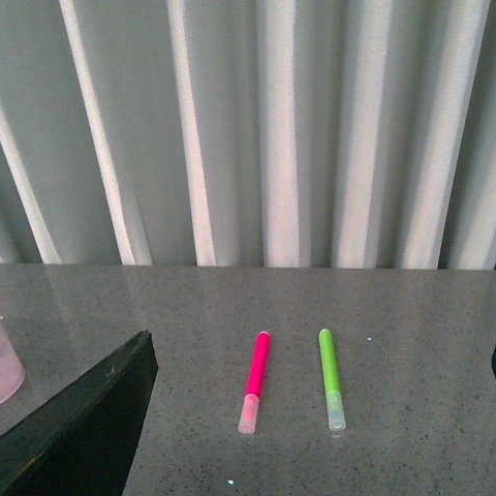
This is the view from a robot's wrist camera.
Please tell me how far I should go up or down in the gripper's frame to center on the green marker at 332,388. It's 10.3 inches down in the gripper's frame.
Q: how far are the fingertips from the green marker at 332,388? 13.6 inches in a straight line.
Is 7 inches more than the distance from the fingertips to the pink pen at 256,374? No.
